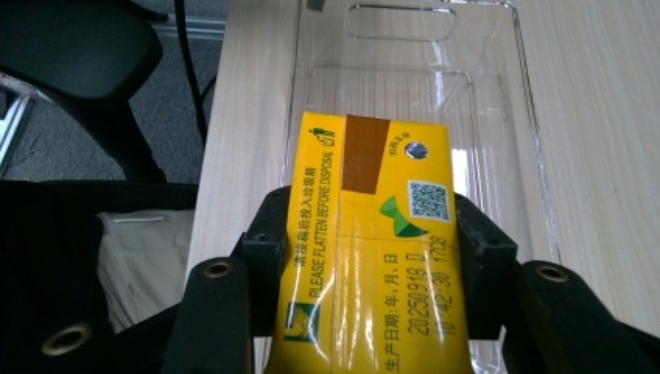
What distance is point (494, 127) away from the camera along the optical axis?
0.981ft

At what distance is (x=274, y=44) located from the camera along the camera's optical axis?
0.326 meters

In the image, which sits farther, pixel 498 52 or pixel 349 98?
pixel 498 52

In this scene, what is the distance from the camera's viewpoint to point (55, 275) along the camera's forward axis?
1.003 feet

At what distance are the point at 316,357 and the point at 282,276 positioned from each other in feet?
0.059

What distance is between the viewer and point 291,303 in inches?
2.86

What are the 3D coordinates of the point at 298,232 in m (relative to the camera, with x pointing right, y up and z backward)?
(-0.007, -0.011, -0.079)

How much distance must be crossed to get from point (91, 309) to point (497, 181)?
38.0cm

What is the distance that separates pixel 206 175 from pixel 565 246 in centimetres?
29.2

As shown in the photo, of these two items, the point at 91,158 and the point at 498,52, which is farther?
the point at 91,158

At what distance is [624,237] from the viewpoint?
26.6 cm

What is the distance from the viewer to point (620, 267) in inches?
10.16

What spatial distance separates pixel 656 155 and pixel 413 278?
0.346m

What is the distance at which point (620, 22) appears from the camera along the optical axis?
0.345 meters

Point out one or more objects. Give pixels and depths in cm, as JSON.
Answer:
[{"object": "yellow drink carton", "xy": [374, 234], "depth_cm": 7.9}, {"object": "dark chair", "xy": [84, 86], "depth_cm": 25.2}]

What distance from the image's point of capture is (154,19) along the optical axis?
1.092 metres

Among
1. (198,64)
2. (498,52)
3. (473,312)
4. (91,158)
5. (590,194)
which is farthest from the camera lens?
(198,64)

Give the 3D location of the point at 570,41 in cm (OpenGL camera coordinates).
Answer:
(24.1, 14.5, -33.5)
